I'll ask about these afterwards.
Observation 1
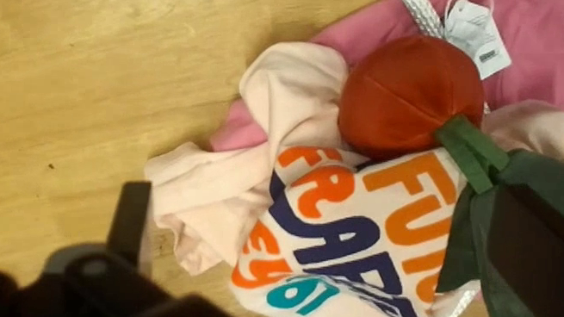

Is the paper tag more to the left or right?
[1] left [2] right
[2] right
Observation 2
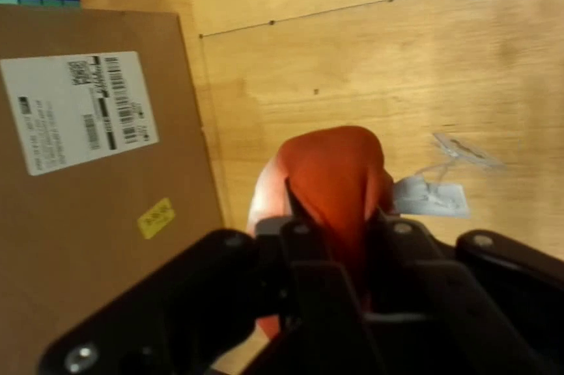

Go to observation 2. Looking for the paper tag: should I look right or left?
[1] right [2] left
[2] left
